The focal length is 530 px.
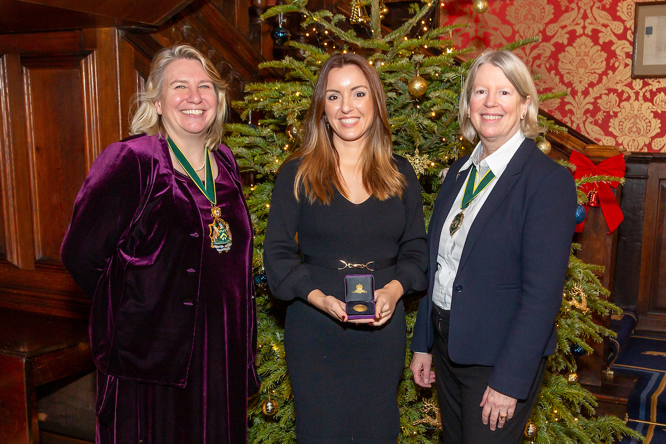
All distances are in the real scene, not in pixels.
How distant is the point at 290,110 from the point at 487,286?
1158 millimetres

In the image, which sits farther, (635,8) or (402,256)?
(635,8)

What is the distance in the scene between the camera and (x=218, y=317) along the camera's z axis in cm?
177

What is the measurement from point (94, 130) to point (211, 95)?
103cm

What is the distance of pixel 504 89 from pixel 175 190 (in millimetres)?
1052

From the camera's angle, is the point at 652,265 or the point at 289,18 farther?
the point at 652,265

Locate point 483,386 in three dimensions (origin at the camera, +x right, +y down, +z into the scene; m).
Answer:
(0.44, 0.48, 1.55)

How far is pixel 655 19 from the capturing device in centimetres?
402

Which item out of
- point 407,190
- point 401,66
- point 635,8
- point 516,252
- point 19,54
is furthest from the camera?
point 635,8

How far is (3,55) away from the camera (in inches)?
107

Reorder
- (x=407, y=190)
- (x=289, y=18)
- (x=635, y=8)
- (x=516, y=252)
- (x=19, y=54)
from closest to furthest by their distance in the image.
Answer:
1. (x=516, y=252)
2. (x=407, y=190)
3. (x=19, y=54)
4. (x=289, y=18)
5. (x=635, y=8)

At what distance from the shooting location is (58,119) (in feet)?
8.68

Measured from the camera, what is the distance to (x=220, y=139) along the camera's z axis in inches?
76.3

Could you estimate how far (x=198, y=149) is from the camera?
1825mm

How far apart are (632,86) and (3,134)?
14.2 ft

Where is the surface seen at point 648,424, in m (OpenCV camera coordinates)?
(1.73, 1.11, 2.91)

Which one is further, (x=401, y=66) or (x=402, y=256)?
(x=401, y=66)

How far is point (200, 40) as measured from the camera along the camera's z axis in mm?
2812

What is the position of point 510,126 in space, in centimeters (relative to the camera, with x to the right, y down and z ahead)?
(53, -29, 159)

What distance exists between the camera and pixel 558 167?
1463 mm

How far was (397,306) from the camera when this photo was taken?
1.77 m

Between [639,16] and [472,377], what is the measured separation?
3728 mm

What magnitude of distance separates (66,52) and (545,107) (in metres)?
3.54
